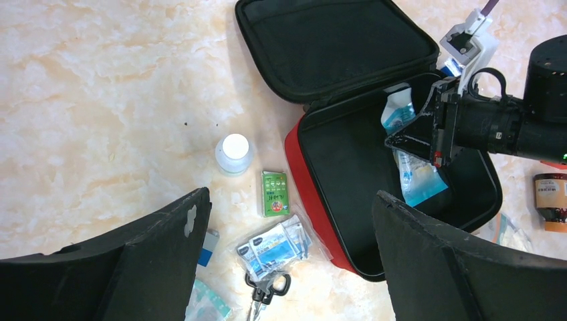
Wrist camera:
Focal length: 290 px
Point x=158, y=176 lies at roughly 38.8 cm from the camera.
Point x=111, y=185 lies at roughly 37.4 cm from the camera.
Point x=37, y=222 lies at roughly 34.9 cm from the camera.
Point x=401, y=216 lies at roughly 10.9 cm from the camera.
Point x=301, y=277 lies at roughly 40.6 cm from the camera.
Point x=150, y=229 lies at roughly 9.1 cm from the camera.
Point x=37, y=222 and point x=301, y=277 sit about 34.2 cm from each other.
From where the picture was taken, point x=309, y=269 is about 41.0 cm away.
